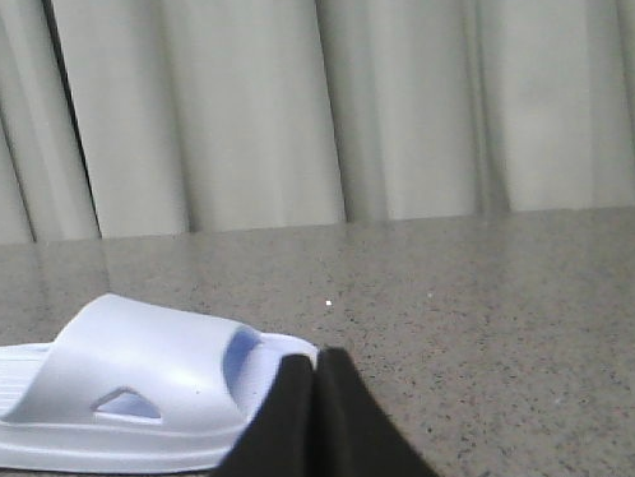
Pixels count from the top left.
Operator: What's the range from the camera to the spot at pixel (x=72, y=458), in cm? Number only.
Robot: 29.0
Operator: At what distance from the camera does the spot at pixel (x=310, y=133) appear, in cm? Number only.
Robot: 62.4
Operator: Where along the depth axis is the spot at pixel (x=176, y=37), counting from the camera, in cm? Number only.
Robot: 63.5
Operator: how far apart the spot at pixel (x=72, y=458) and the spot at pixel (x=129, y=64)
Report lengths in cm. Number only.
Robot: 42.9
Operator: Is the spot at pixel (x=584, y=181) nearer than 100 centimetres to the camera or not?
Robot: yes
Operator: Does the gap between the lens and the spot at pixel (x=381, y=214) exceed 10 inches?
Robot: yes
